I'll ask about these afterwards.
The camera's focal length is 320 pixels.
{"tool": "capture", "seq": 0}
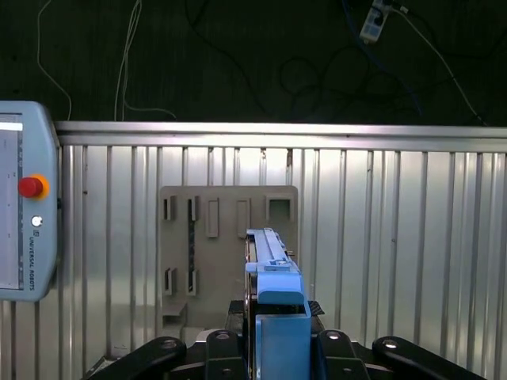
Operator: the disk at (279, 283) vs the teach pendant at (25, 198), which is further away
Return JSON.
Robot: {"result": "teach pendant"}
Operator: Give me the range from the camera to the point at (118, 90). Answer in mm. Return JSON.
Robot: {"result_mm": 1346}
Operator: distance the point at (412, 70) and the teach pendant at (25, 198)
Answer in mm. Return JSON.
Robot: {"result_mm": 1375}
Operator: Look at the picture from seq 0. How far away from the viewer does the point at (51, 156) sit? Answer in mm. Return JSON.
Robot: {"result_mm": 450}
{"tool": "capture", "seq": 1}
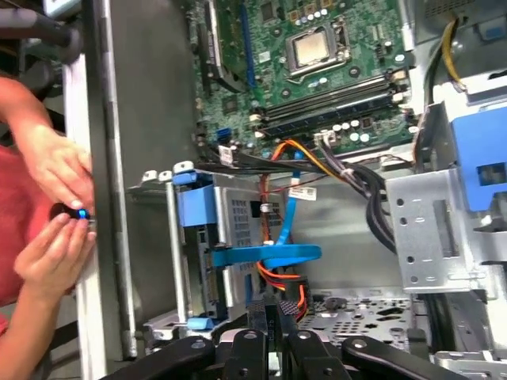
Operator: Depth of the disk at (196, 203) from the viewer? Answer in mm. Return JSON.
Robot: {"result_mm": 231}
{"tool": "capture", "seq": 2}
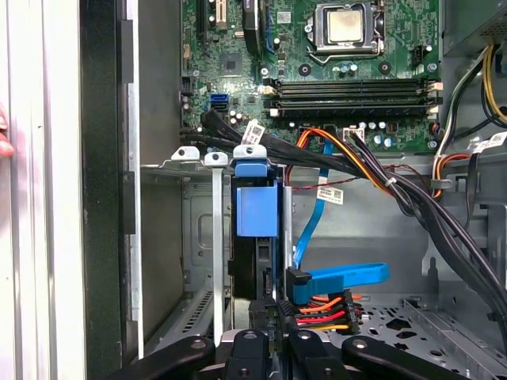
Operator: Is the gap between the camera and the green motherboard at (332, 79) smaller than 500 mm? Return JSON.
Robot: {"result": true}
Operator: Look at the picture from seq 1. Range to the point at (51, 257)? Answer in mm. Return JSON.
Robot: {"result_mm": 451}
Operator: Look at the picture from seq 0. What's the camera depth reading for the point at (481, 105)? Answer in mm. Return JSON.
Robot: {"result_mm": 1259}
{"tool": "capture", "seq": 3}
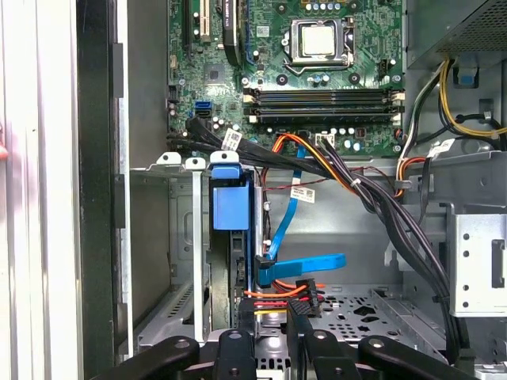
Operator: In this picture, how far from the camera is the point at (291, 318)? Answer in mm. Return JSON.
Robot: {"result_mm": 140}
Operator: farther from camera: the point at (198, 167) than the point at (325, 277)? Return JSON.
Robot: {"result": false}
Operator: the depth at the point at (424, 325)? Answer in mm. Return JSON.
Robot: {"result_mm": 261}
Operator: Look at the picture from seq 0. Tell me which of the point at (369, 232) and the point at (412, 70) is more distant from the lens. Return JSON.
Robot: {"result": "point at (412, 70)"}
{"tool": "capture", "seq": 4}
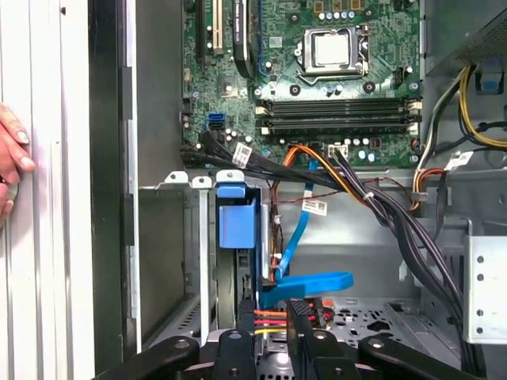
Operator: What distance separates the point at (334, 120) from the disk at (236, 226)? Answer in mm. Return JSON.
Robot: {"result_mm": 178}
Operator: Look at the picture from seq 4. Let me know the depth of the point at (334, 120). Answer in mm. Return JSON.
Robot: {"result_mm": 314}
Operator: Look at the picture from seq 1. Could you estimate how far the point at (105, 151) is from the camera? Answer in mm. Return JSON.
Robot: {"result_mm": 253}
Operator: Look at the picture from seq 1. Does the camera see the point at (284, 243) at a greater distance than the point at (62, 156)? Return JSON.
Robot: {"result": false}
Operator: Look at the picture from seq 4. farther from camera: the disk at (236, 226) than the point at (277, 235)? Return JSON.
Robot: {"result": false}
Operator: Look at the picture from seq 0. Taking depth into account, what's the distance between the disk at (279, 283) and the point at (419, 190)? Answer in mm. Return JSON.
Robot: {"result_mm": 417}
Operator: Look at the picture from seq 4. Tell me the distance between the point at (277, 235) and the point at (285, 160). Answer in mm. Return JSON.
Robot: {"result_mm": 68}
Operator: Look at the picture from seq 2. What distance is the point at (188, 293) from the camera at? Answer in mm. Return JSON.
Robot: {"result_mm": 315}
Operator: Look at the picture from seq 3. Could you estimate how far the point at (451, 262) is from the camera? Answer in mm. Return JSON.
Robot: {"result_mm": 188}
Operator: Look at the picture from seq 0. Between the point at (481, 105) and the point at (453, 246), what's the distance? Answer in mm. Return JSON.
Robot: {"result_mm": 1108}
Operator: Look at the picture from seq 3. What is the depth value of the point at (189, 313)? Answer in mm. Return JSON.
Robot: {"result_mm": 249}
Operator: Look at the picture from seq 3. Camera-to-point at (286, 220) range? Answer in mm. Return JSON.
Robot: {"result_mm": 287}
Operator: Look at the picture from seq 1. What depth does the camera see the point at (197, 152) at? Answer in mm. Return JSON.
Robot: {"result_mm": 392}
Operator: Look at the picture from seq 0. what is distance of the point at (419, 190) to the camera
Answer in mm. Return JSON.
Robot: {"result_mm": 465}
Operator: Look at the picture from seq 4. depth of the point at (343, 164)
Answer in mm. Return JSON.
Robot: {"result_mm": 280}
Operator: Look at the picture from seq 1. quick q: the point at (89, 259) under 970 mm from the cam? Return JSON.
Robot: {"result": true}
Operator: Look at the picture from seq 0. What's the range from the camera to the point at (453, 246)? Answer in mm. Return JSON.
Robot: {"result_mm": 464}
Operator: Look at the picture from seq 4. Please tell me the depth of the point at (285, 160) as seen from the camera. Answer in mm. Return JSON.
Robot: {"result_mm": 289}
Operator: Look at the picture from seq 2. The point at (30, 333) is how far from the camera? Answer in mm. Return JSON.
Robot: {"result_mm": 346}
